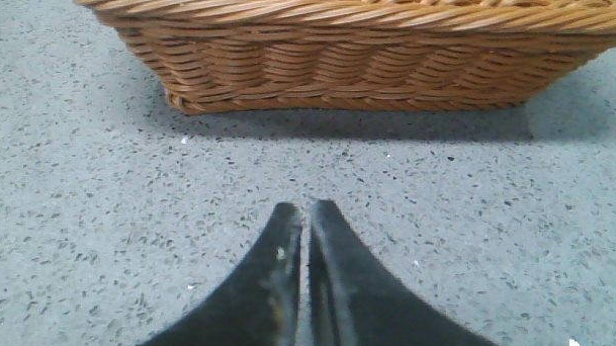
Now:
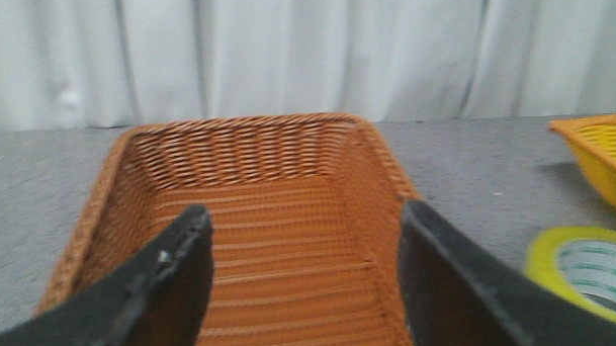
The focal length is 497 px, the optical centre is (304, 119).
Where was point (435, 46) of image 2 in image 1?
out of view
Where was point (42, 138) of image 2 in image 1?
out of view
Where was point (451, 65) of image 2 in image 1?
out of view
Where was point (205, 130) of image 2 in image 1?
out of view
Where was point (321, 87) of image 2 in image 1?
out of view
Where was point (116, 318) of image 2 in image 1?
on the gripper
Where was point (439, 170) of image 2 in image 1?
out of view
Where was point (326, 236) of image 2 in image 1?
out of view
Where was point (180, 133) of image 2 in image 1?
out of view
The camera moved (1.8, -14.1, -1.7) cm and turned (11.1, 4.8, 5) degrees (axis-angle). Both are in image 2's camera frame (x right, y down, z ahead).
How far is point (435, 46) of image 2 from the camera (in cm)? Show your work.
Match in image 1: out of view, so can't triangulate
Depth by eye ≈ 61.4 cm
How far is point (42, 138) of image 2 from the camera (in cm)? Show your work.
Match in image 1: out of view, so can't triangulate
Depth by eye ≈ 60.0 cm
